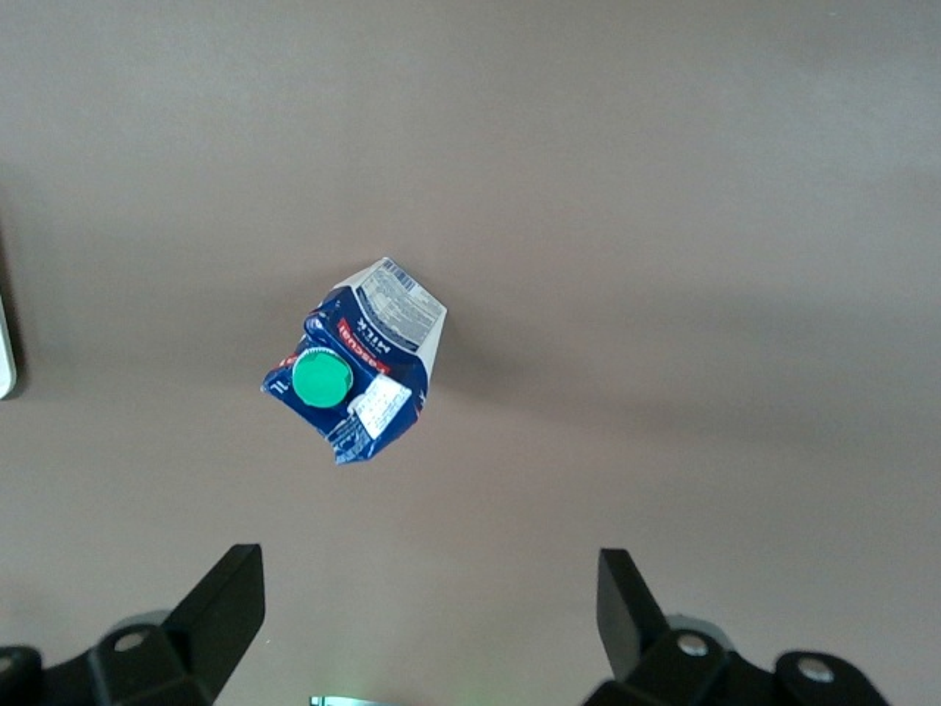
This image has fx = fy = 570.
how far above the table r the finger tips The tips are 34.7 centimetres up.
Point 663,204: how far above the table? Its height is 0.0 centimetres.
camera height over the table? It's 48.2 centimetres up.
